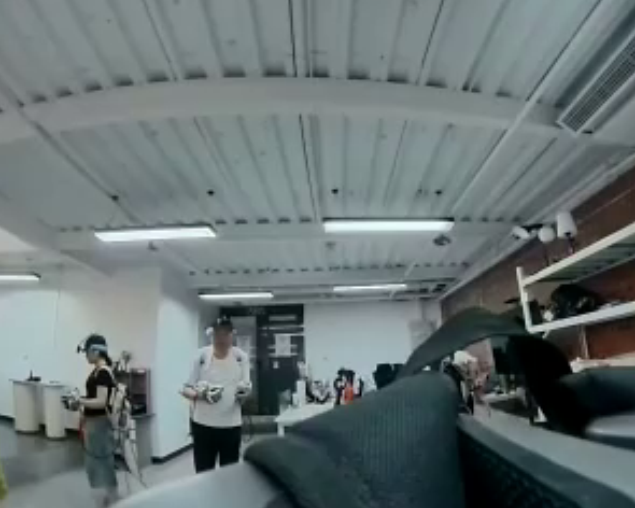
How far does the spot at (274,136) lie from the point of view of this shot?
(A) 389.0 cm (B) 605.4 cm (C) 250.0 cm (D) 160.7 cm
C
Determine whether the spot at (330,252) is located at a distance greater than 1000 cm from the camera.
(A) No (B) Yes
A
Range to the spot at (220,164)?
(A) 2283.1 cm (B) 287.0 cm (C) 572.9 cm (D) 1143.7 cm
B
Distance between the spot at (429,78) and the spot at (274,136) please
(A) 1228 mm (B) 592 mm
A
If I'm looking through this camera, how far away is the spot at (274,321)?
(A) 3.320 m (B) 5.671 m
B
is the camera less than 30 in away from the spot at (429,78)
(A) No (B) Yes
A
